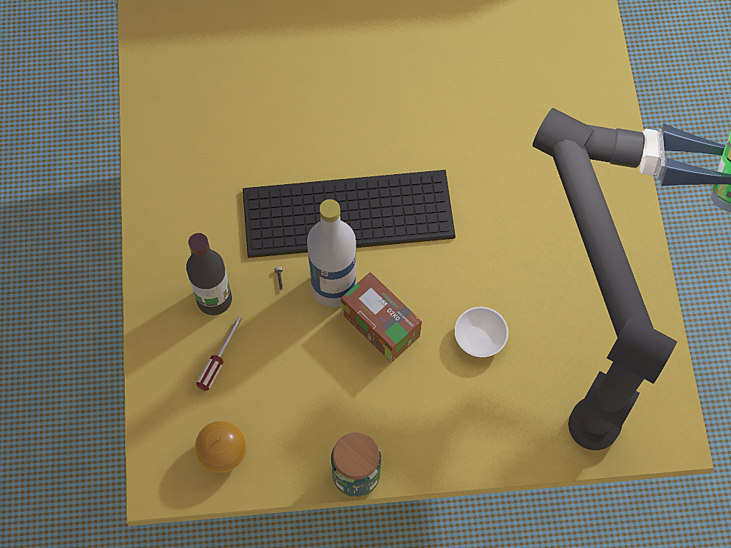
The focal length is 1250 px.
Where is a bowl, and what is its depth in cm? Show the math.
Position in the image: (481, 332)
Edges: (455, 332), (507, 332)
Span in the image = 507 − 455 = 52 px
Physical span ≈ 8.7 cm
Depth = focal length × physical span / span in the image = 1250 × 8.7 / 52 = 209.1 cm
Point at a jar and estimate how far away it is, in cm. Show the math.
Position in the image: (355, 464)
Edges: (331, 464), (380, 464)
Span in the image = 380 − 331 = 49 px
Physical span ≈ 7.4 cm
Depth = focal length × physical span / span in the image = 1250 × 7.4 / 49 = 188.8 cm
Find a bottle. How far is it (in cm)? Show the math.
Position in the image: (208, 277)
Edges: (189, 279), (225, 268)
Span in the image = √((225 − 189)² + (279 − 268)²) = 38 px
Physical span ≈ 5.9 cm
Depth = focal length × physical span / span in the image = 1250 × 5.9 / 38 = 194.1 cm
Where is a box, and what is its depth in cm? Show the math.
Position in the image: (380, 317)
Edges: (351, 288), (409, 344)
Span in the image = √((409 − 351)² + (344 − 288)²) = 81 px
Physical span ≈ 13.2 cm
Depth = focal length × physical span / span in the image = 1250 × 13.2 / 81 = 203.7 cm
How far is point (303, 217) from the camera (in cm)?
215.4
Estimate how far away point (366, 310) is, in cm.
202.3
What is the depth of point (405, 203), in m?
2.162
